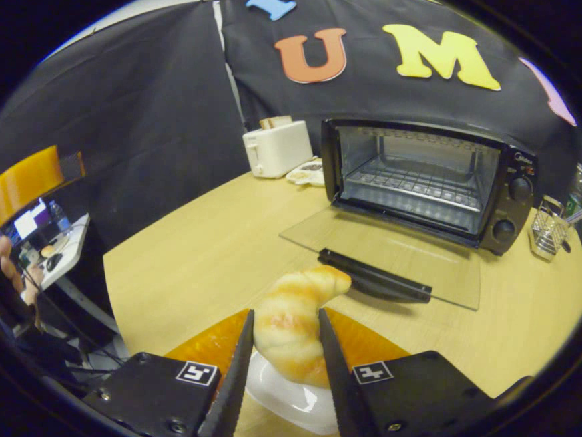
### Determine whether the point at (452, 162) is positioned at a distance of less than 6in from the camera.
no

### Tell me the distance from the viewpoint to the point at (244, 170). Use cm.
89.7cm

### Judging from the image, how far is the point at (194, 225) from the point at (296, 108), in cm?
61.3cm

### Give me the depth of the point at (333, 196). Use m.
0.398m

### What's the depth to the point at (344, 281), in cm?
14.7cm

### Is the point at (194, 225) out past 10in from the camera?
yes

